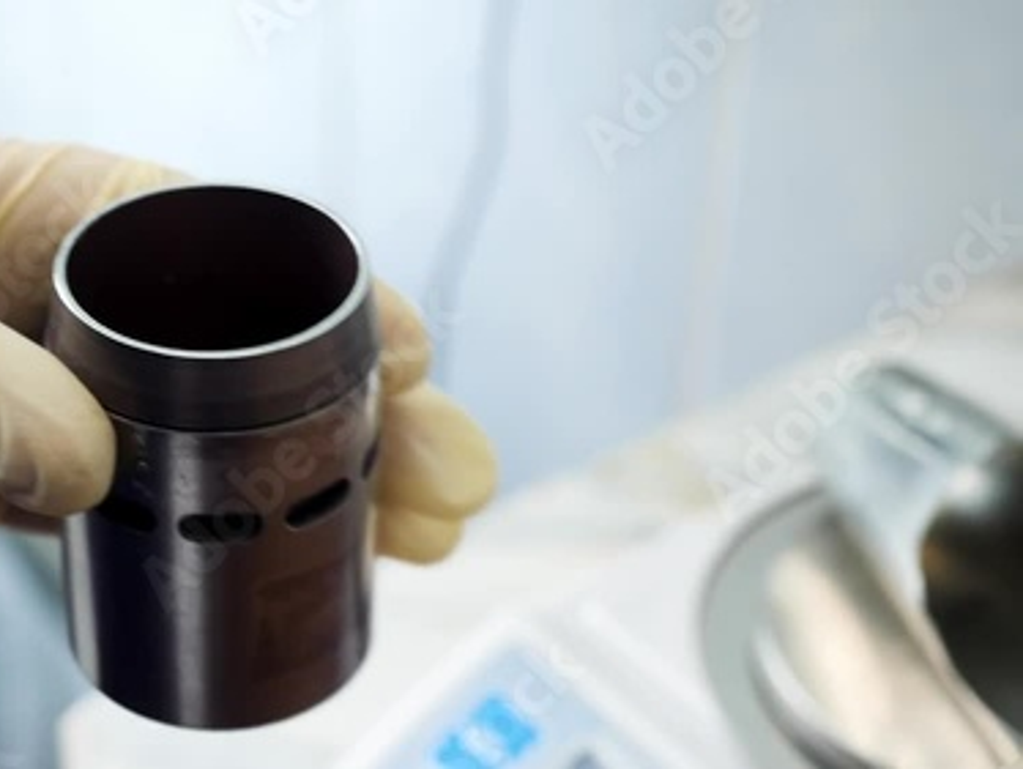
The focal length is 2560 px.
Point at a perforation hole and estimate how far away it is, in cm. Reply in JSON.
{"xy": [220, 526], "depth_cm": 42.2}
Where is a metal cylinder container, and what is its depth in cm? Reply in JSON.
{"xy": [220, 450], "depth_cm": 40.7}
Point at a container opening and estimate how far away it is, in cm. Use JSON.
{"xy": [211, 269], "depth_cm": 44.8}
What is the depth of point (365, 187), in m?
0.540
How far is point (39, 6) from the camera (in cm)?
45.8
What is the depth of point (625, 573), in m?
0.505
